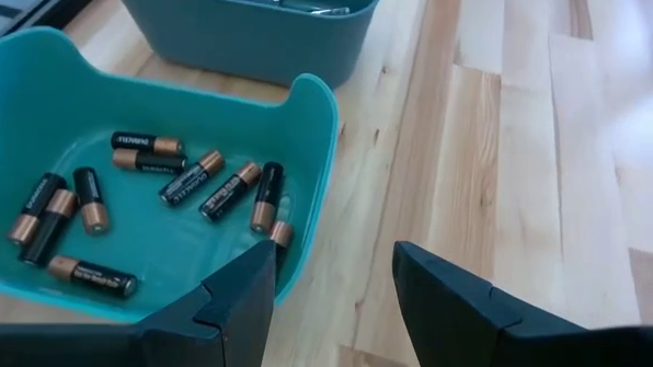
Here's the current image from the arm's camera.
How does the arm need to move the fingertips, in the gripper frame, to reach the darker teal bin at [256, 41]? Use mm. Format: JSON Positive means left and down and forward.
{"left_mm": 46, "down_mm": -75, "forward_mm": 184}
Give me the fingertip distance to the battery at [184, 184]. Use mm. Format: JSON
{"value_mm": 157}
